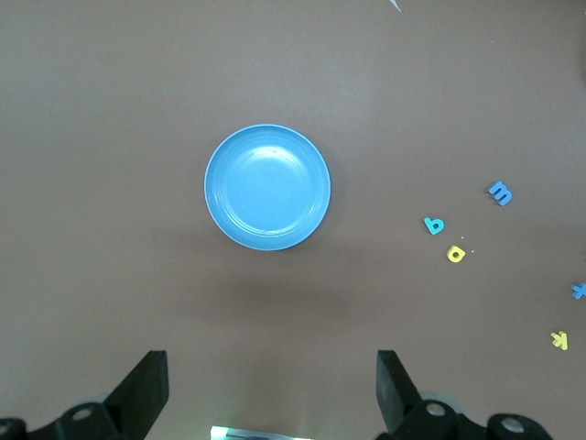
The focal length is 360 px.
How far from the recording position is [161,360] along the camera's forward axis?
145 mm

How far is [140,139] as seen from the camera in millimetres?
569

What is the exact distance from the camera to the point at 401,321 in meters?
0.619

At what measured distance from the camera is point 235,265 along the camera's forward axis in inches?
23.81

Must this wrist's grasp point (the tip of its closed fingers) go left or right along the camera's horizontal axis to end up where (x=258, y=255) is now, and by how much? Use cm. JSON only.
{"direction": "left", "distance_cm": 5.2}

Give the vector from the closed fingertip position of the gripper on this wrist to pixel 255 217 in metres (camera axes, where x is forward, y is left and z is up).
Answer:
(0.417, 0.055, 0.073)

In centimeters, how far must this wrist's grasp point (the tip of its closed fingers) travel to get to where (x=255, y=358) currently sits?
50.9

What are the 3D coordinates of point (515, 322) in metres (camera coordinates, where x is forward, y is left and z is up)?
(0.617, -0.386, -0.172)

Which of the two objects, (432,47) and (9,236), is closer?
(432,47)

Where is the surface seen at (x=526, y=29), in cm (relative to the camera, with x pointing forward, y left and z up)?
(53.0, -34.7, 29.3)

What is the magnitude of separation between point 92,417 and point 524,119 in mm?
655

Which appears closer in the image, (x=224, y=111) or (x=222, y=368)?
(x=224, y=111)

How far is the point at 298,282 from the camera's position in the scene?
60.9cm

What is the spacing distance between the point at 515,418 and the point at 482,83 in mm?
573

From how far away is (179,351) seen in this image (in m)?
0.636

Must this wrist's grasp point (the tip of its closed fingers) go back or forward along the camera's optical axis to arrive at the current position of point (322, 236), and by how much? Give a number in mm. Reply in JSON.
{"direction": "forward", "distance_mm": 429}

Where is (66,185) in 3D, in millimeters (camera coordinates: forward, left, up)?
(584, 381, 64)

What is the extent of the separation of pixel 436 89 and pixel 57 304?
736 millimetres

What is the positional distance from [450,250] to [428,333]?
153mm

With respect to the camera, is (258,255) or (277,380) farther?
(277,380)

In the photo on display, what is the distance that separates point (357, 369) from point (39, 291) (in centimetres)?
58.1

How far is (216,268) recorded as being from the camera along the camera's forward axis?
60.6cm

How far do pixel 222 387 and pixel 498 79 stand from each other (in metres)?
0.696

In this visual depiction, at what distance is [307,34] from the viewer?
53.6 cm

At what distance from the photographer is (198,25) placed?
0.536 meters
